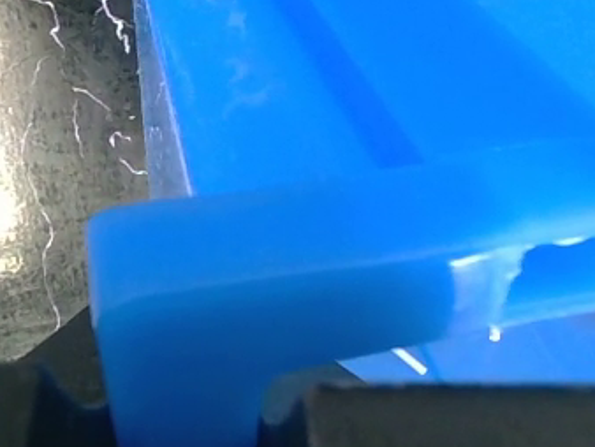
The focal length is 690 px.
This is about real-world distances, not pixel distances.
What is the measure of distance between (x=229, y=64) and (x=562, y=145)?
0.041m

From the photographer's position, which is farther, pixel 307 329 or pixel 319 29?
pixel 319 29

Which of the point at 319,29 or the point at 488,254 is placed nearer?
the point at 488,254

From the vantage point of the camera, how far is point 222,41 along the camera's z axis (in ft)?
0.301

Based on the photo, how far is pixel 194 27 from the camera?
0.095m

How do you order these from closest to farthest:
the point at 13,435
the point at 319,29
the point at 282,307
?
1. the point at 13,435
2. the point at 282,307
3. the point at 319,29

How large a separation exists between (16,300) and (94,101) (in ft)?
0.317

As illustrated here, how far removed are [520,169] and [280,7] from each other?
46mm

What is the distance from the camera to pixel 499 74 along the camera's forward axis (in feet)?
0.273

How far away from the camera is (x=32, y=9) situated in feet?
0.778

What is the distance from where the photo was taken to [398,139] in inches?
2.95

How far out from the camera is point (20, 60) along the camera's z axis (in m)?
0.244

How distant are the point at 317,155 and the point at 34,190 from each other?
0.223 metres

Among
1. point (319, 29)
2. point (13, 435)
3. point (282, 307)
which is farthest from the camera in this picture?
point (319, 29)

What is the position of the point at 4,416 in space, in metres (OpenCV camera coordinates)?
(-0.016, 0.011, 0.037)

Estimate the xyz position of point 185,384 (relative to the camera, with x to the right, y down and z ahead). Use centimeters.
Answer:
(-1.0, 1.4, 5.9)

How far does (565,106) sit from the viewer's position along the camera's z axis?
0.257 feet

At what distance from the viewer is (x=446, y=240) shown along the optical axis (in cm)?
6.0

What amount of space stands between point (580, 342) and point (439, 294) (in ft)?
0.558

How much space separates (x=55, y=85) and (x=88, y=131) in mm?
23

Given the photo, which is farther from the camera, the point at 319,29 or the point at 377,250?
the point at 319,29

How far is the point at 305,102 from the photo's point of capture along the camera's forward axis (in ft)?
0.267

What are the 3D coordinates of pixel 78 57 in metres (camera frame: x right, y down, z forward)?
(-0.084, -0.063, 0.250)
